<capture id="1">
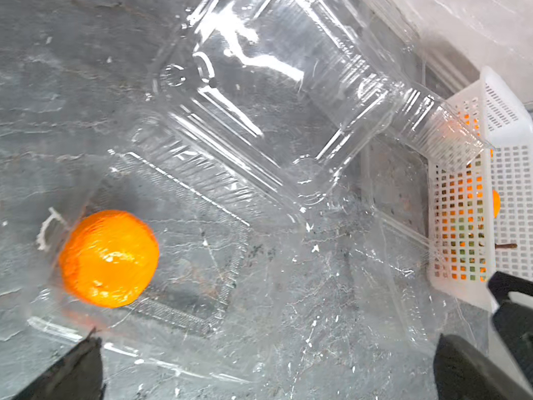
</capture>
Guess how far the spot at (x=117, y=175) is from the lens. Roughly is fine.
254 millimetres.
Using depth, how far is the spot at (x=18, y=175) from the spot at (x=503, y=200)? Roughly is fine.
736 millimetres.
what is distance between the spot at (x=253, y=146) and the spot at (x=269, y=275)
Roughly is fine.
119 millimetres.
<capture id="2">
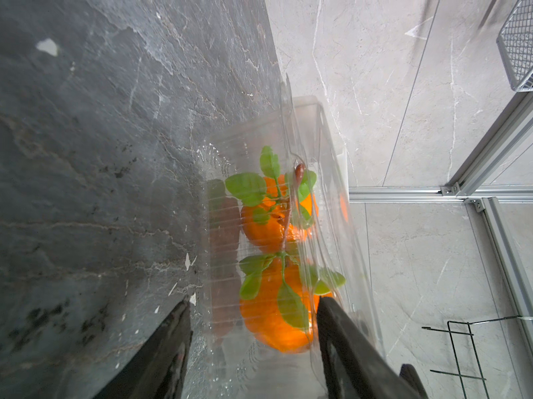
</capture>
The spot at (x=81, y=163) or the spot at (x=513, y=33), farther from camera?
The spot at (x=513, y=33).
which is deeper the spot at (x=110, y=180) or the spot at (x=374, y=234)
The spot at (x=374, y=234).
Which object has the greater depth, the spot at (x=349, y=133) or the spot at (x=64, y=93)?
The spot at (x=349, y=133).
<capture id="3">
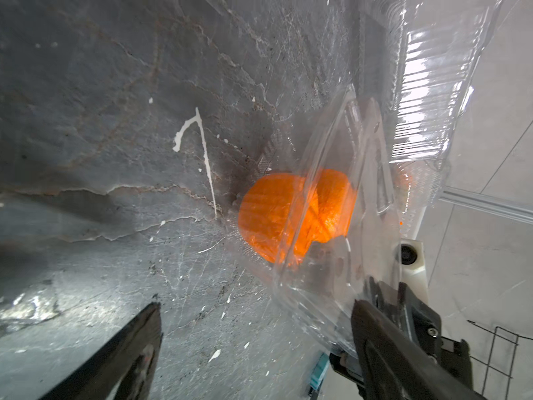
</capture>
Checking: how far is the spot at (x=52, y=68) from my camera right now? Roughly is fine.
72 millimetres.
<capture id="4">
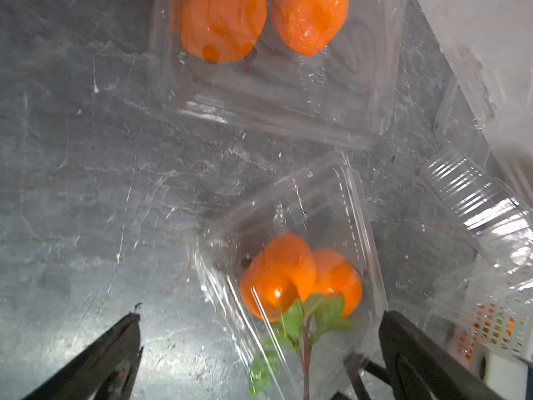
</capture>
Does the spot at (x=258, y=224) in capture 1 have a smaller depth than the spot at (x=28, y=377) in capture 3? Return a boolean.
False
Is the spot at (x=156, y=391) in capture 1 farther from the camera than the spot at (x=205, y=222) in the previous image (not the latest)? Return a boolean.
True
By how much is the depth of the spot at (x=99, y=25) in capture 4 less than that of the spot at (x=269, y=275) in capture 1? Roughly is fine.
195 millimetres.
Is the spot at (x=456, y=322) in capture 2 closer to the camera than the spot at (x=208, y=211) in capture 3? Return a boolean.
False
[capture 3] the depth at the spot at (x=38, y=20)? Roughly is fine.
66 millimetres.
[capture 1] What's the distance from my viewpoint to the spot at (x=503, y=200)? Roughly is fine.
640 millimetres.
